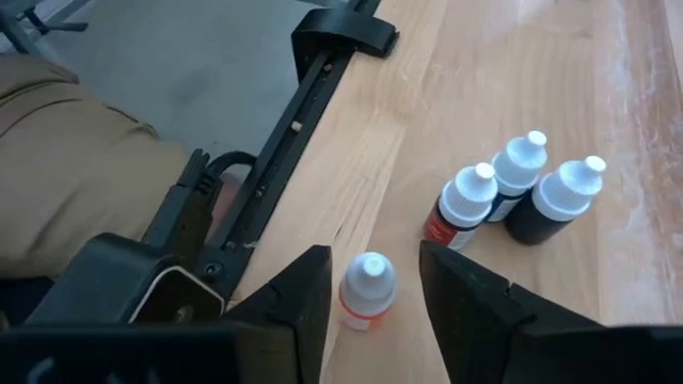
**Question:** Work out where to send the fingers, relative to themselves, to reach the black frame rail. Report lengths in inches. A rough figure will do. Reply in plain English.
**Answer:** You'd move 1 inch to the left, 1 inch up and 4 inches forward.

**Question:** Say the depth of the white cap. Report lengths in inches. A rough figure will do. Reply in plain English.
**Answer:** I'd say 4 inches.

